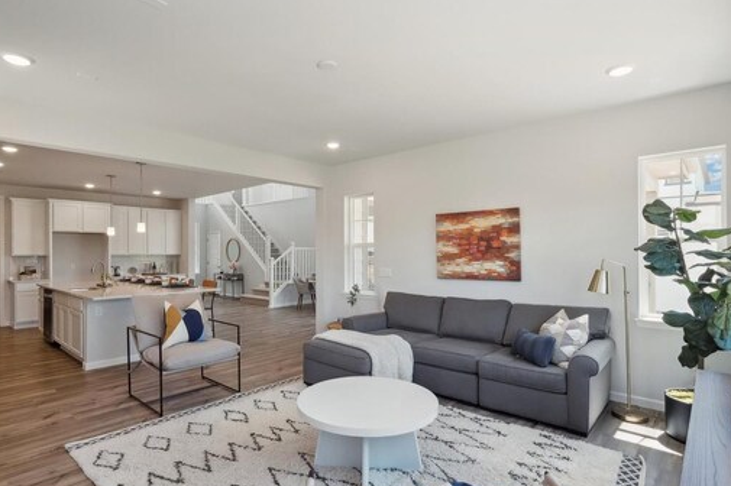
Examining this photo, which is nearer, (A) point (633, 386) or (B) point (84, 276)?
(A) point (633, 386)

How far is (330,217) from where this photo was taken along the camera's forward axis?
245 inches

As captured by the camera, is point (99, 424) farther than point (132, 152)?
No

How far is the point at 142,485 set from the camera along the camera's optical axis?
2.33 meters

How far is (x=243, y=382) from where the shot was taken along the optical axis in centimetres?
425

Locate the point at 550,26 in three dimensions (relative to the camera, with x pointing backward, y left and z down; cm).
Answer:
(-249, -106, -125)

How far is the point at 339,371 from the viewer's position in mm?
3763

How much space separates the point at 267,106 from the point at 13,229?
645 centimetres

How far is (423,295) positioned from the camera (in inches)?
196

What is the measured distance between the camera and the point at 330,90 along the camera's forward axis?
11.0 feet

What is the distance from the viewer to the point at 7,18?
2.20 metres

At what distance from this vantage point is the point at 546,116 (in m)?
4.16

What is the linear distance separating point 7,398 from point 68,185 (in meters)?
4.98

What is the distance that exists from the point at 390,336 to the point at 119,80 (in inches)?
123

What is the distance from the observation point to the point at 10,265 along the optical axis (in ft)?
23.8

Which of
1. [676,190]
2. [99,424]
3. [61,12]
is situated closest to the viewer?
[61,12]

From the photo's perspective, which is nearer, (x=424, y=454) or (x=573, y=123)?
(x=424, y=454)

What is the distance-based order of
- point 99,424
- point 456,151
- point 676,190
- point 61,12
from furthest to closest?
1. point 456,151
2. point 676,190
3. point 99,424
4. point 61,12

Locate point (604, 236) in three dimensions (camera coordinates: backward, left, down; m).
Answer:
(-3.95, -2.19, -0.06)

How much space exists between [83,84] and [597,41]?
3607mm

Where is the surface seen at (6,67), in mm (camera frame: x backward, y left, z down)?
(-2769, 2489, -1217)

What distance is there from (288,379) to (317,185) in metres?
2.89

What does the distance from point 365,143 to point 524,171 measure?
5.94 ft
